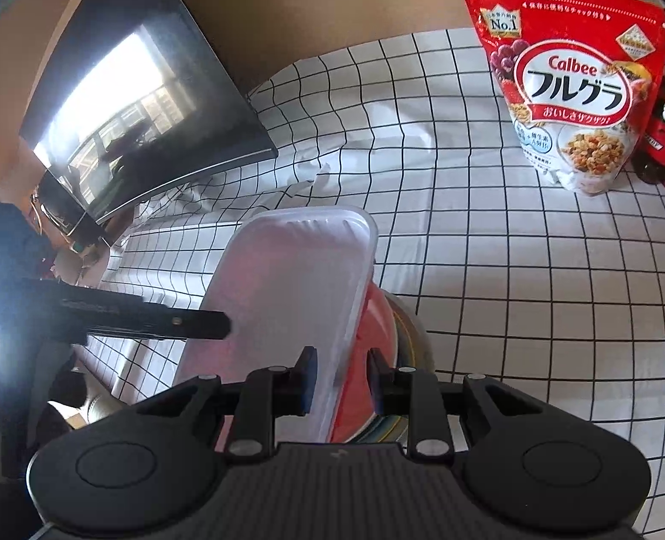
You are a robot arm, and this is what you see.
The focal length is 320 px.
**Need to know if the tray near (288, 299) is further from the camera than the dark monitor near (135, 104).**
No.

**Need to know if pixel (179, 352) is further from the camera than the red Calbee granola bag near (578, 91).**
Yes.

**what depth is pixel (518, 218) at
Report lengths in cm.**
Estimated at 32.5 cm.

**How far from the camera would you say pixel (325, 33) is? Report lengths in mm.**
It's 367 mm away.

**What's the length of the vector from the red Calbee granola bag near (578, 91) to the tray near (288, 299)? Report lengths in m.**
~0.354 m

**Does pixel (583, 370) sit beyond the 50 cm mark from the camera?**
No.

